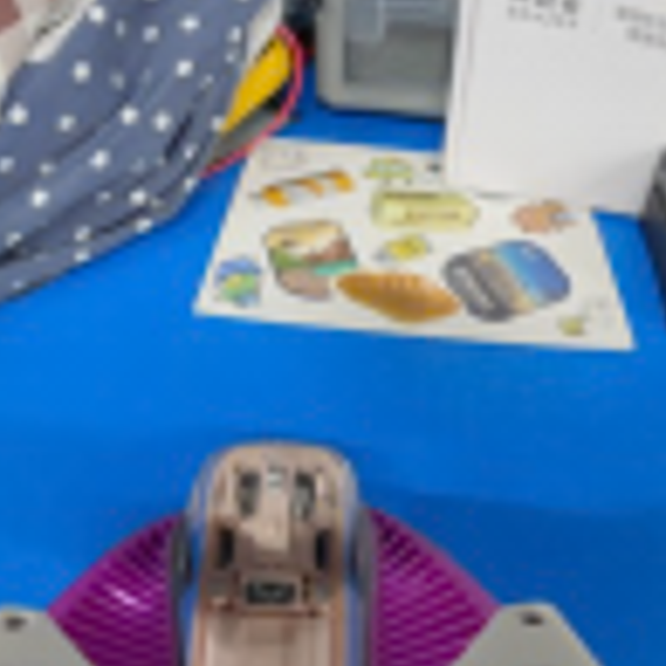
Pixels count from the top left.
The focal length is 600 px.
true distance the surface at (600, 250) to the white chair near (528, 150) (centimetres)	white chair not visible
blue table position in the image	(113, 401)
